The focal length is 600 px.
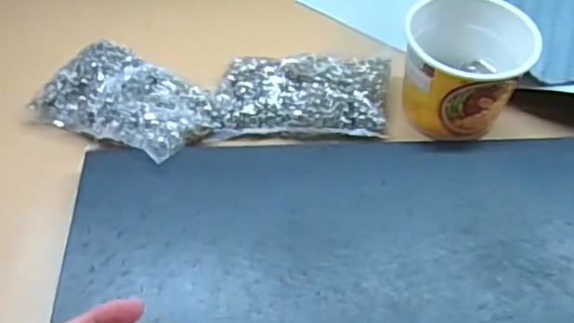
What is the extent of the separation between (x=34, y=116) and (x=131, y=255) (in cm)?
15.9

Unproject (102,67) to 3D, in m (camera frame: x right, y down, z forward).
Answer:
(-0.144, -0.074, 0.468)

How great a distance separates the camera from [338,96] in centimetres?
47.1

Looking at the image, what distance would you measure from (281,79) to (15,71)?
227 millimetres

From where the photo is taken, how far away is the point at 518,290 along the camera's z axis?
0.37 m

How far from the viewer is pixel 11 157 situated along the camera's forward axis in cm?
45.0

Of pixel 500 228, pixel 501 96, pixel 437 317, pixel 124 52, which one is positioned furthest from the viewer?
pixel 124 52

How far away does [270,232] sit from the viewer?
40.0cm

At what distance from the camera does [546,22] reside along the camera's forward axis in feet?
1.80

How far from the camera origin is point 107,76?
0.46 meters

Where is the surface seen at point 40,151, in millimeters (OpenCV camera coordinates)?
(-185, -7, 451)

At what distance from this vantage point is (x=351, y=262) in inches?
15.07

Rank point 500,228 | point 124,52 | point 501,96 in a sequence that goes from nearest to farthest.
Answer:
1. point 500,228
2. point 501,96
3. point 124,52

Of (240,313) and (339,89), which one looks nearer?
(240,313)

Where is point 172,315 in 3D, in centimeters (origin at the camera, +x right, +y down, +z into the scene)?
(-6.9, 9.2, 35.8)

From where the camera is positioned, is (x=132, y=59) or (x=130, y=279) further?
(x=132, y=59)

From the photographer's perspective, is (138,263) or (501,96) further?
(501,96)

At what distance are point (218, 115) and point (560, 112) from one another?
0.918ft

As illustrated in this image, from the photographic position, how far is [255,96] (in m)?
0.47

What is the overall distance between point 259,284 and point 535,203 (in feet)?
0.64

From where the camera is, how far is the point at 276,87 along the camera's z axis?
0.47 m

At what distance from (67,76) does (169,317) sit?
221 millimetres

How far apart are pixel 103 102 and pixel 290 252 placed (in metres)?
0.19
